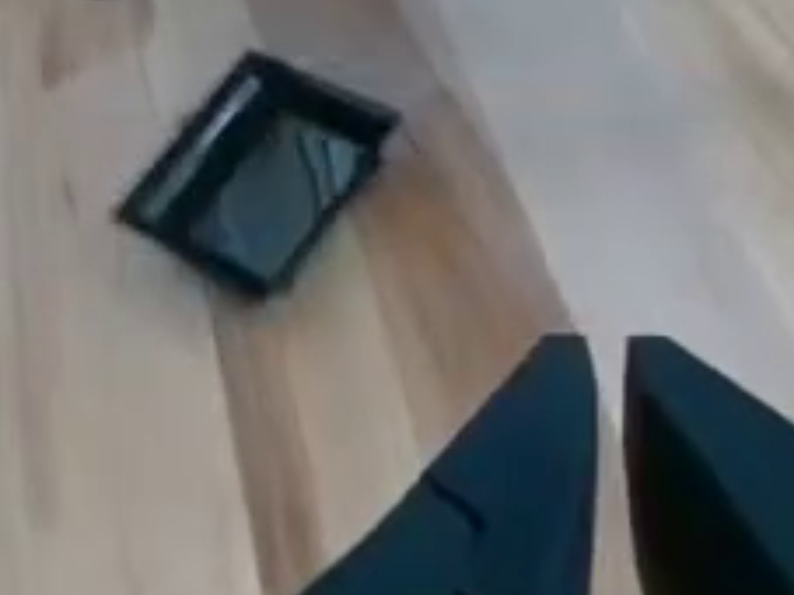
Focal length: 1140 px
Operator: 28 mm: is the square black mini plate wider than that? True or false?
Robot: true
